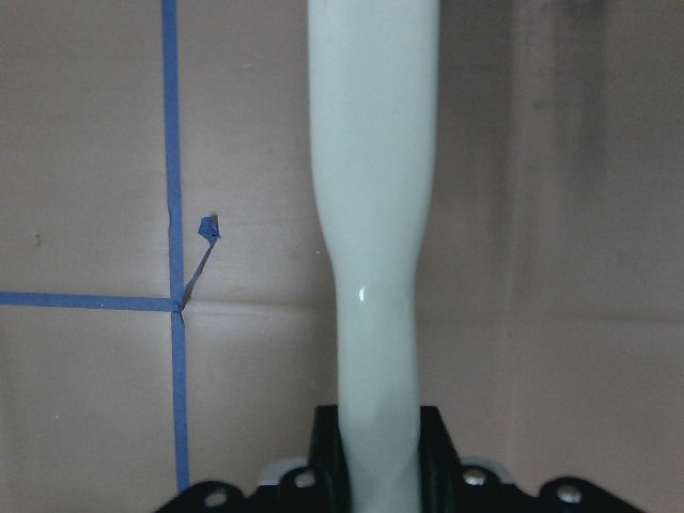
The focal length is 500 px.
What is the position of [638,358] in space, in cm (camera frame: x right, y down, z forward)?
(21.0, 7.1, 35.3)

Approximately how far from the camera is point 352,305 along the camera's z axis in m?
0.141

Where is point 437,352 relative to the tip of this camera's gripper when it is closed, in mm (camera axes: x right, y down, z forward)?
(55, 10, 199)

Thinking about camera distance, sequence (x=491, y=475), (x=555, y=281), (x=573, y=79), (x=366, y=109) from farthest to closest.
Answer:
(x=555, y=281) > (x=573, y=79) > (x=366, y=109) > (x=491, y=475)

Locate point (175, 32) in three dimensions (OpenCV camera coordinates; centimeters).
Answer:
(-11.3, -15.2, 33.2)

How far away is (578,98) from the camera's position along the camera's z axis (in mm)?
326

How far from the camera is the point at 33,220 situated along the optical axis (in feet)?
1.177

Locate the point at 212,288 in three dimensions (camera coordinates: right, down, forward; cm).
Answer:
(-9.6, 2.1, 36.0)

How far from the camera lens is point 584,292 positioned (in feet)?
1.139

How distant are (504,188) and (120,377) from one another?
0.314 metres

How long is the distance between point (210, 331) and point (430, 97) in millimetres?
272

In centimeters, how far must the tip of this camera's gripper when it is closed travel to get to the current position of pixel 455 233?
20.9

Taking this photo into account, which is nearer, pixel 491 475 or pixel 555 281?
pixel 491 475

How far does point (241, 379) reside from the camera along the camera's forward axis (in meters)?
0.371

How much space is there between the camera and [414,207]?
0.144 m

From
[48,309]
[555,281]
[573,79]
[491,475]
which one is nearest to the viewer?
[491,475]

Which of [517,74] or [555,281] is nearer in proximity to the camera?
[517,74]

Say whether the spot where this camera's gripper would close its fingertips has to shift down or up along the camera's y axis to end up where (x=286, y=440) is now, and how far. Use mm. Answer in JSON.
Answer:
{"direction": "down", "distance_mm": 81}

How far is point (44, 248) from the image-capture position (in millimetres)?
362

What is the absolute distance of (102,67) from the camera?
338 millimetres

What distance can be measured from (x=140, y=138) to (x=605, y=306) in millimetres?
346

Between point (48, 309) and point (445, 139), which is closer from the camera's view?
point (445, 139)

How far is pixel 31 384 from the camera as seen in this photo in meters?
0.380

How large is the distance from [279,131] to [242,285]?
0.112m

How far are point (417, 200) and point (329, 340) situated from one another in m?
0.234

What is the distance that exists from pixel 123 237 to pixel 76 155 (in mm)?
65

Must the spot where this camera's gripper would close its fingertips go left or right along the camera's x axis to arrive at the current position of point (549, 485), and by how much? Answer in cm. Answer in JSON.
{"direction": "right", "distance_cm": 3.3}
